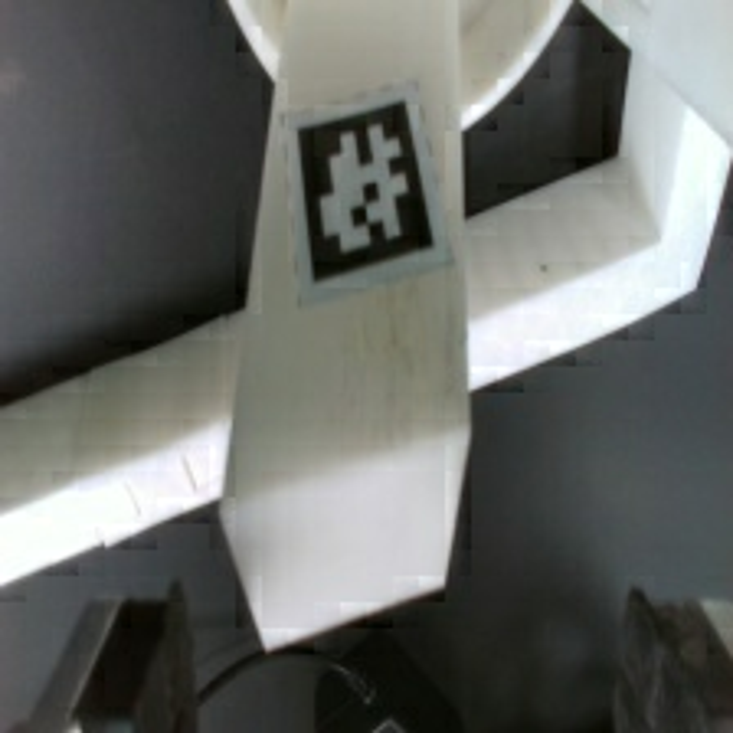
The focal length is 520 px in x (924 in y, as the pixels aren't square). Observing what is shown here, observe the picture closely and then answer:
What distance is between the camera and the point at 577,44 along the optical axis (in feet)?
0.570

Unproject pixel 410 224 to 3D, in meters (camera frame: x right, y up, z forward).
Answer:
(0.006, 0.012, 0.082)

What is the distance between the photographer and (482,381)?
0.187 meters

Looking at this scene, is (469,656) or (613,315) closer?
(613,315)

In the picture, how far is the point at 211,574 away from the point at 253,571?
0.196 meters

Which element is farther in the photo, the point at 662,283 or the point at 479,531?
the point at 479,531

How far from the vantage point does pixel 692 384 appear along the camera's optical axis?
0.871 ft

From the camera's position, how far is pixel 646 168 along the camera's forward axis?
179 millimetres

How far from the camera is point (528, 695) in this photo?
39.3 centimetres

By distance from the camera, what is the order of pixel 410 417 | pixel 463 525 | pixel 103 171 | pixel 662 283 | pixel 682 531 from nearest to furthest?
pixel 410 417, pixel 103 171, pixel 662 283, pixel 463 525, pixel 682 531

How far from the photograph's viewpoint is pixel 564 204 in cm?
18.9

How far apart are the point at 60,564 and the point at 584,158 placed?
9.61 inches

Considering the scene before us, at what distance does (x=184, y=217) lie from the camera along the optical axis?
0.175 meters

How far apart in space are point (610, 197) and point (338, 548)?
148 millimetres

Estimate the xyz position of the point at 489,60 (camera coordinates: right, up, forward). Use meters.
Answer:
(0.032, 0.045, 0.139)

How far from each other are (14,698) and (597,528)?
0.328 meters

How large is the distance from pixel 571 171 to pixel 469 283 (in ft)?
0.162

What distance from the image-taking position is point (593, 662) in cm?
38.9

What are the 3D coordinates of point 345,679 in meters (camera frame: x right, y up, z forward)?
(-0.017, -0.112, 0.323)

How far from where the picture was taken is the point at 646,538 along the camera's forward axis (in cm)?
32.4

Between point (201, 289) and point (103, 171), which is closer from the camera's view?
point (103, 171)

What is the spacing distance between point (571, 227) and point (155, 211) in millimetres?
143

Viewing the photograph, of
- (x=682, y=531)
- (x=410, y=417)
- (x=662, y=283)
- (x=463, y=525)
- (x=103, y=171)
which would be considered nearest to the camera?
(x=410, y=417)
